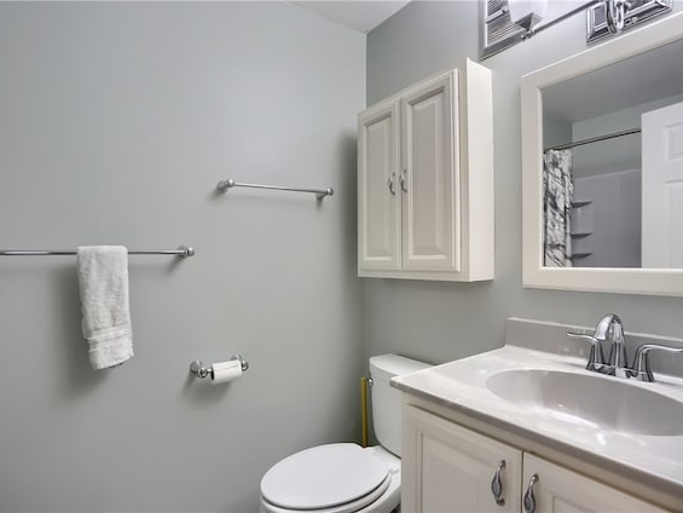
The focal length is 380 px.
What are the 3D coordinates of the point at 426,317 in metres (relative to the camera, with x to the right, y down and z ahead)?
(0.36, 0.26, 1.63)

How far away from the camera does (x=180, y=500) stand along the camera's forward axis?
1477 mm

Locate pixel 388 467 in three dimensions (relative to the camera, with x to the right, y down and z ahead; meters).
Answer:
(0.17, 0.77, 1.39)

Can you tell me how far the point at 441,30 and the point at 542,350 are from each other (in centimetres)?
130

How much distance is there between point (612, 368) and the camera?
99 centimetres

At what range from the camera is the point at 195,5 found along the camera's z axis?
4.94ft

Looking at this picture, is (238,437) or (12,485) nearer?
(12,485)

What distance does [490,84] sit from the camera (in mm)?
1360

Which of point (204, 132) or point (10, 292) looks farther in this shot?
point (204, 132)

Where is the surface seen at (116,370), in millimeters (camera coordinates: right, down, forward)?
(-804, 408, 1361)

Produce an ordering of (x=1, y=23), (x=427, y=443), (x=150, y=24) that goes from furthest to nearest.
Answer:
(x=150, y=24) → (x=1, y=23) → (x=427, y=443)

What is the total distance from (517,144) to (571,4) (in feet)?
1.38

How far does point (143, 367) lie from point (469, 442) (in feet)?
3.82

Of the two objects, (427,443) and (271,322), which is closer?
(427,443)

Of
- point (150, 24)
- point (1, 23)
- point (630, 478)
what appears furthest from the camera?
point (150, 24)

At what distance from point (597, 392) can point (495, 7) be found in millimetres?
1299

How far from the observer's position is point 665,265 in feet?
3.18

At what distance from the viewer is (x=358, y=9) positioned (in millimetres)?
1770

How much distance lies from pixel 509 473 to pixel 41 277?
4.83ft

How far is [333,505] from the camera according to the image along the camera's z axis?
1.17 meters

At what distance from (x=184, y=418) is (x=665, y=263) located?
166 centimetres

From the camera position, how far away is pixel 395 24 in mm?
1794

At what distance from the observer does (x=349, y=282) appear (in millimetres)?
1927
